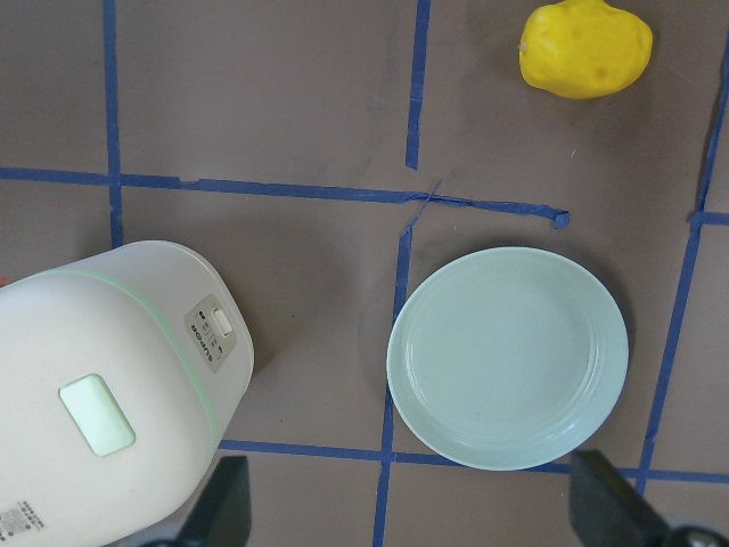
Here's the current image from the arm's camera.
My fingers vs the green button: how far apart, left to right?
Left by 6.4 inches
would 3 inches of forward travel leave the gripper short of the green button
Yes
